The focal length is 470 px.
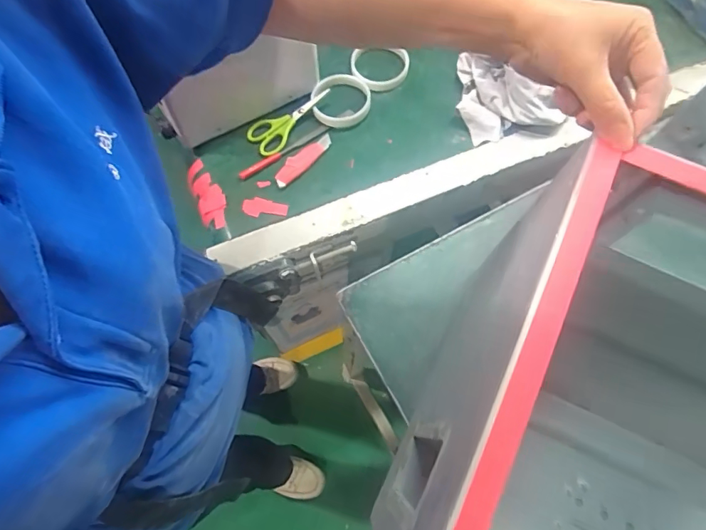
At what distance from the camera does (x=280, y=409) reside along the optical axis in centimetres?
125.0

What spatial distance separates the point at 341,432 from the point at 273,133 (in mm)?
853

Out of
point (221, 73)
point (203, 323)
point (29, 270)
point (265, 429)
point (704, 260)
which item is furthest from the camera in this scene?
point (265, 429)

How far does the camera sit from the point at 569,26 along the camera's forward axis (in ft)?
0.906

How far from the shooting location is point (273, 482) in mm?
1127

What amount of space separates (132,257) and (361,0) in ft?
0.747

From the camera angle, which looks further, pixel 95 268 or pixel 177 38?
pixel 177 38

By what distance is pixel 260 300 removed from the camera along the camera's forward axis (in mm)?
572

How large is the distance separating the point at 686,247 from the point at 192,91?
0.719 meters

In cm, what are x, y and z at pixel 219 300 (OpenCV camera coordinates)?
(-13.5, 3.6, 47.8)

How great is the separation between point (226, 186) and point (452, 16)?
15.64 inches

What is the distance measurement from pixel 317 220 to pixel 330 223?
0.059 feet

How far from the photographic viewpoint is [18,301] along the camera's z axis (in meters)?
0.201

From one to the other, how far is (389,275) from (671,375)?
36.7cm

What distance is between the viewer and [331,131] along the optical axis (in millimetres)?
654

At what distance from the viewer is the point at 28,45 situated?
23.4cm

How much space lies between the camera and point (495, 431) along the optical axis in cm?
25.5

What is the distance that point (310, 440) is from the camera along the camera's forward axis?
121.6 centimetres

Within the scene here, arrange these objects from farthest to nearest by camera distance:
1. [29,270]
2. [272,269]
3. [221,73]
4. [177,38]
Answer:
[221,73] → [272,269] → [177,38] → [29,270]

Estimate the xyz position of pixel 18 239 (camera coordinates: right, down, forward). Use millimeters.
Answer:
(-140, -11, 197)

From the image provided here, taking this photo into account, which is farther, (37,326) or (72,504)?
(72,504)

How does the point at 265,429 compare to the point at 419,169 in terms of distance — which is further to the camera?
the point at 265,429

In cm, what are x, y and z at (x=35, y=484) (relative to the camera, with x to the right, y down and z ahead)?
(-14.1, 9.7, 21.0)
